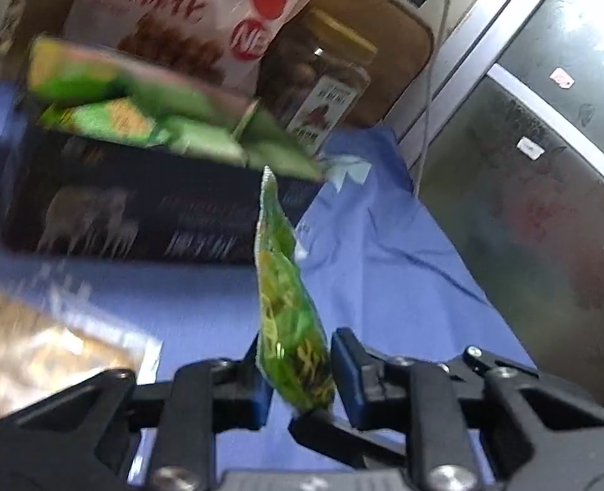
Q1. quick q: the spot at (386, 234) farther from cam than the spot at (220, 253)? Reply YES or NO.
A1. YES

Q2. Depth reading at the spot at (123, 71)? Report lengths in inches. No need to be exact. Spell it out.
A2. Twelve inches

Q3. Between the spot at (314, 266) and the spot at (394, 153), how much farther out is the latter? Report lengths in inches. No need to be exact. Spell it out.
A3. Eleven inches

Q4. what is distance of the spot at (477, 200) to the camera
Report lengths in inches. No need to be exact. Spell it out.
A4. Twenty-seven inches

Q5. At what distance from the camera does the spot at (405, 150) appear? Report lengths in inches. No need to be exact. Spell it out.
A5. Twenty-nine inches

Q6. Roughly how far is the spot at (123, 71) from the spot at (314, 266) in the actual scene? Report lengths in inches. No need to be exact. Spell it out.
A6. Nine inches

